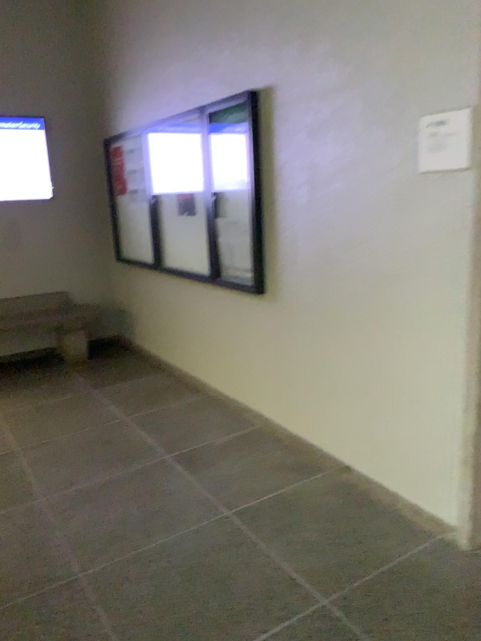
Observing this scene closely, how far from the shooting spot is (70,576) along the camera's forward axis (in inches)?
83.0

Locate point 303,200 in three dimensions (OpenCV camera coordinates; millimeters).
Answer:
(327, -581, 2732)

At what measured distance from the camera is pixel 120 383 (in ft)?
14.0

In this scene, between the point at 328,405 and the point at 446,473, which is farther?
the point at 328,405

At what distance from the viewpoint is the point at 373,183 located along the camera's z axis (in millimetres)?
2305

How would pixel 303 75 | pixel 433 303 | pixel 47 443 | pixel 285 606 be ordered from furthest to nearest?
pixel 47 443 → pixel 303 75 → pixel 433 303 → pixel 285 606

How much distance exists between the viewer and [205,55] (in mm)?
3320

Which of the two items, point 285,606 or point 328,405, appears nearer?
point 285,606

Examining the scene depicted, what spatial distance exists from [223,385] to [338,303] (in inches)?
56.8

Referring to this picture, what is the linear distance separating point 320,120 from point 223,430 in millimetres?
1905

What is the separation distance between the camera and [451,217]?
200 centimetres

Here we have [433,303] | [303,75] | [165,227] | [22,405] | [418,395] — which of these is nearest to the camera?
[433,303]

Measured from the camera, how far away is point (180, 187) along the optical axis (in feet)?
12.7

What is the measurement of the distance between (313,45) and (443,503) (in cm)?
214

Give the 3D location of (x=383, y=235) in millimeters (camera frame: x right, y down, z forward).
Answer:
(623, -338, 2303)

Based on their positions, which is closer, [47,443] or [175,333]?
[47,443]

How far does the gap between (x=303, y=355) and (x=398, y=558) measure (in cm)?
115

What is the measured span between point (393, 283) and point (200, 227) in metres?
1.77

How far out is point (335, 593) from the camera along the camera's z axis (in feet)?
6.36

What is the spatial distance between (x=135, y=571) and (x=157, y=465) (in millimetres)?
835

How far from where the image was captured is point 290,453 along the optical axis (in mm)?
3000

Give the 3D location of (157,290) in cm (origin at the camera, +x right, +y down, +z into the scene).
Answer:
(-70, -20, 456)

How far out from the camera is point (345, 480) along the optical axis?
269 cm
